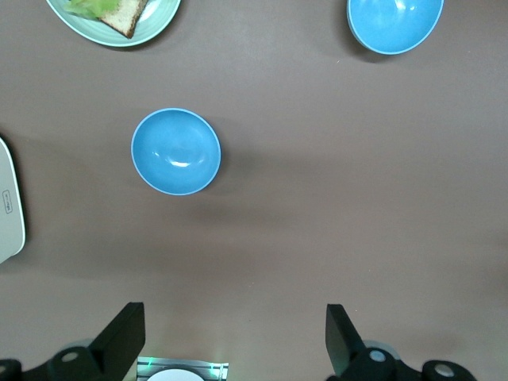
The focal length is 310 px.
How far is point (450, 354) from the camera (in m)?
0.697
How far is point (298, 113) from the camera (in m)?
0.506
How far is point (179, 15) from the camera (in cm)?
45.1
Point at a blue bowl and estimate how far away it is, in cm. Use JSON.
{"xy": [175, 147], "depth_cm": 49.6}
